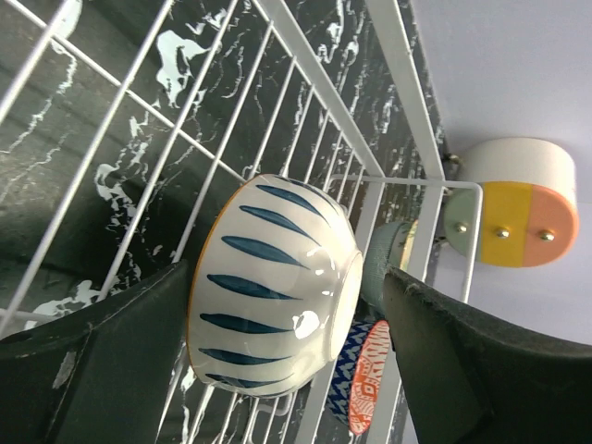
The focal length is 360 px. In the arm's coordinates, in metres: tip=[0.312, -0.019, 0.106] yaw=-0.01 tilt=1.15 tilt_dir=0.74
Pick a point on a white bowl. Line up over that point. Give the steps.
White bowl: at (276, 290)
Where the gripper would land: (284, 270)
Offset right in the picture ≈ -0.016 m
Offset up in the picture ≈ -0.002 m
Picture right, in the arm's axes = (cos(yaw), sin(yaw)) = (cos(-0.01), sin(-0.01)) = (1.000, -0.010)
Picture up, in the arm's axes = (-sin(yaw), cos(yaw)) = (0.010, 1.000)
Move = offset right * picture right + offset up * picture up = -0.016 * (1.000, -0.010) + (-0.002) * (0.010, 1.000) = (-0.016, -0.002) m
Goal = tip + move = (0.312, -0.019) + (-0.016, -0.002) = (0.296, -0.021) m
Length of the move = sqrt((-0.016)^2 + (-0.002)^2) = 0.016 m
Lined up to begin with (within 0.02 m)? 0.016 < 0.02, so yes
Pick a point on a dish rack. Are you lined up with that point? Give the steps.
Dish rack: at (282, 27)
Where the gripper would land: (284, 270)
Offset right in the picture ≈ 0.061 m
Offset up in the picture ≈ 0.116 m
Picture right, in the arm's axes = (cos(yaw), sin(yaw)) = (cos(-0.01), sin(-0.01)) = (1.000, -0.010)
Picture up, in the arm's axes = (-sin(yaw), cos(yaw)) = (0.010, 1.000)
Move = offset right * picture right + offset up * picture up = 0.061 * (1.000, -0.010) + 0.116 * (0.010, 1.000) = (0.062, 0.115) m
Goal = tip + move = (0.312, -0.019) + (0.062, 0.115) = (0.374, 0.096) m
Length of the move = sqrt(0.062^2 + 0.115^2) = 0.131 m
Lined up (within 0.02 m)? 0.131 >= 0.02, so no
